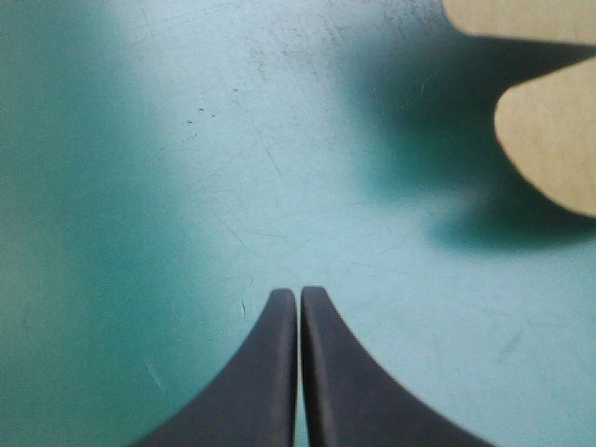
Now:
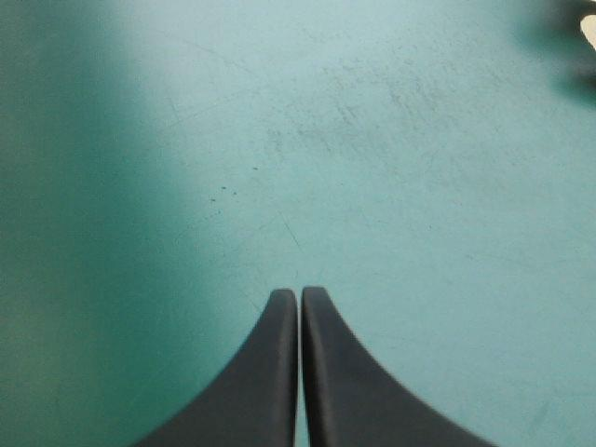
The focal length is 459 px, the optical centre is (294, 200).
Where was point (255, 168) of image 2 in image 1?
[236, 89]
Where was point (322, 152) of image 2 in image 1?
[308, 75]
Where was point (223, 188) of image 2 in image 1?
[201, 110]
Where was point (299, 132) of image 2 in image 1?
[284, 53]
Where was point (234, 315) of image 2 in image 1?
[210, 240]
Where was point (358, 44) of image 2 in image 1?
out of view
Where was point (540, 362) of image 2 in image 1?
[516, 293]
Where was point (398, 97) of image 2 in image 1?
[391, 19]
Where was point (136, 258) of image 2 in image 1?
[107, 179]
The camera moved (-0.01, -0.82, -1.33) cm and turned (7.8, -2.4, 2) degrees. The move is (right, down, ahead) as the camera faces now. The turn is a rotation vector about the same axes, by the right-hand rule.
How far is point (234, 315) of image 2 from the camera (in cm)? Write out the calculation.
Same point in image 1: (210, 240)
Lens distortion: small
Without the rotation = (210, 240) rotated by (-7.8, 2.4, -2) degrees = (231, 306)
Shift in y = 306 − 315 = -9 px, too small to triangulate
Estimated depth ≈ 27.9 cm
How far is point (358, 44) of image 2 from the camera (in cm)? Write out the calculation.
Same point in image 1: out of view, so can't triangulate
Estimated depth ≈ 45.8 cm
